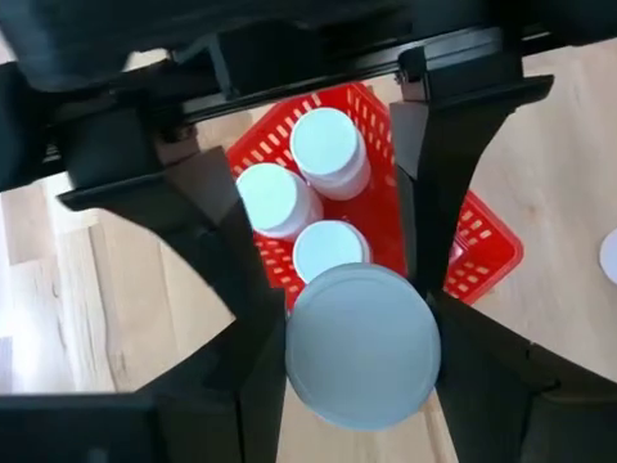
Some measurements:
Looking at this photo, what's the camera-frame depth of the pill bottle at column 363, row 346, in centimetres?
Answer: It's 9.1 centimetres away.
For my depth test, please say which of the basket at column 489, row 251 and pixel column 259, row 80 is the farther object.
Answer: That would be the basket at column 489, row 251.
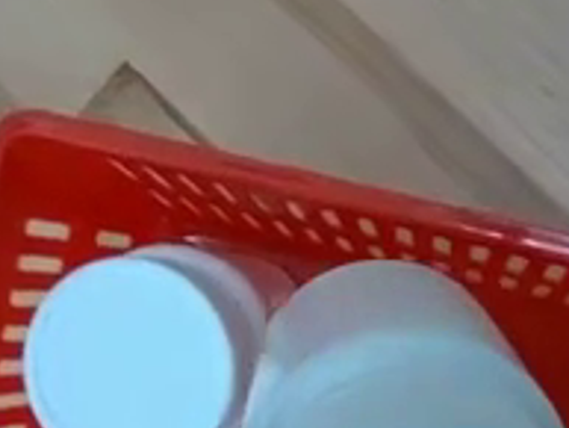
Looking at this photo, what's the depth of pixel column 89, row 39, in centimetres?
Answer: It's 23.5 centimetres away.
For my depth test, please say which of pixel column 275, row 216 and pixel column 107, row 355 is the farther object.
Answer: That would be pixel column 275, row 216.
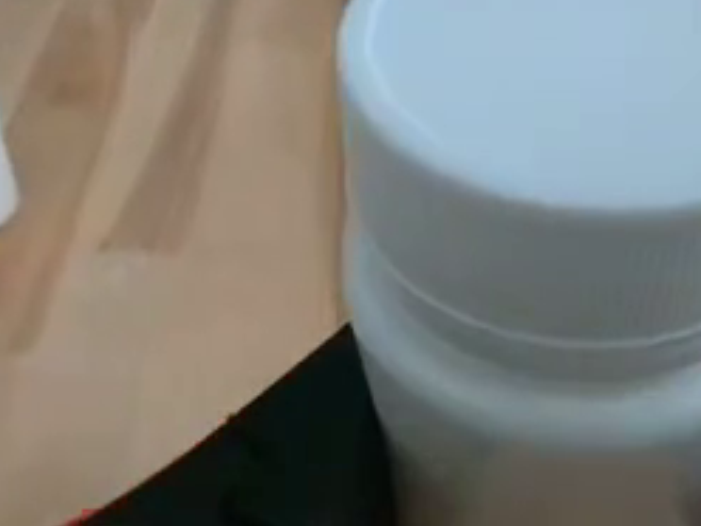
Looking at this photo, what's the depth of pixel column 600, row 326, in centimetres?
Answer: It's 5.7 centimetres away.
